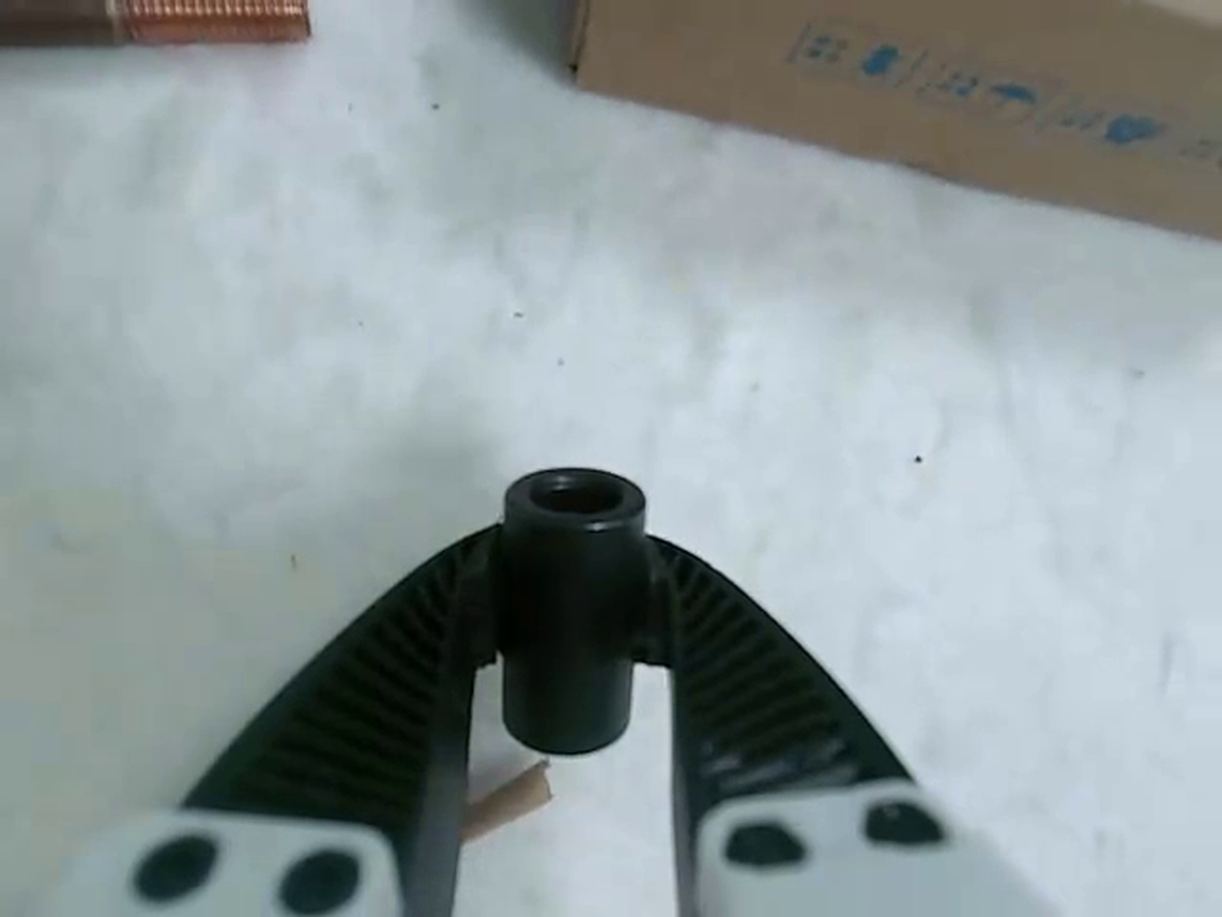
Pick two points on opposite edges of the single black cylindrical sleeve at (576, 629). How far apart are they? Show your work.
Actual span ≈ 4.0 cm
Opposite edges: (574, 754), (579, 469)
Span in pixels = √((579 - 574)² + (754 - 469)²) = 285 px
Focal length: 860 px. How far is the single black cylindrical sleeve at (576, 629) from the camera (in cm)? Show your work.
Depth = focal length · actual span / span in pixels = 860 · 4.0 / 285 = 12.1 cm
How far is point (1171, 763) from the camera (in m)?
0.152
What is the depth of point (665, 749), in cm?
13.9
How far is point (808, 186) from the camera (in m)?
0.159
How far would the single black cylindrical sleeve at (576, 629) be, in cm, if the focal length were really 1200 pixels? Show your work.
Depth = focal length · actual span / span in pixels = 1200 · 4.0 / 285 = 16.8 cm
